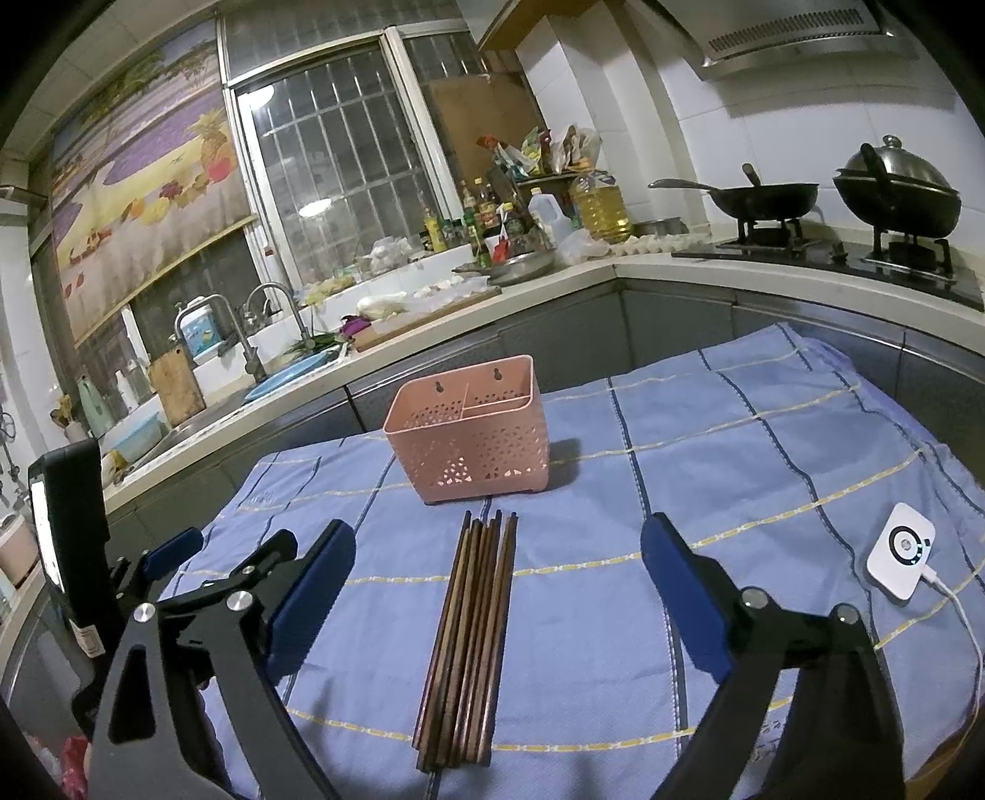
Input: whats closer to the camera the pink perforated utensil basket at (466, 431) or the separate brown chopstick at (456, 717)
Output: The separate brown chopstick.
